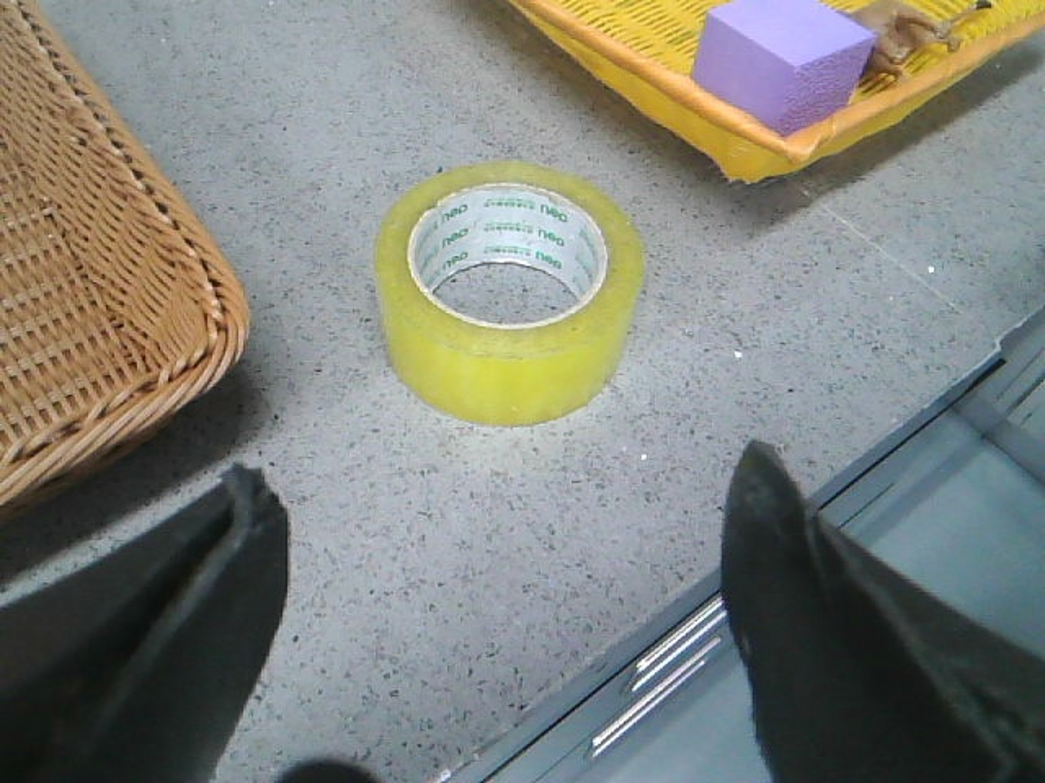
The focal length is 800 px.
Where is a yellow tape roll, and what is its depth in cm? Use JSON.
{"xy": [492, 212], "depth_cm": 36.4}
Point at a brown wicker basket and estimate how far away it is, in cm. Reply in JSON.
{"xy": [121, 300], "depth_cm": 33.7}
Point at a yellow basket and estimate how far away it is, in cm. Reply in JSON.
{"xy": [655, 31], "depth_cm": 50.1}
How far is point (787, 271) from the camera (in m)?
0.394
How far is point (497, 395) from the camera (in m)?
0.316
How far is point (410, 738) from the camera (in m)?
0.262
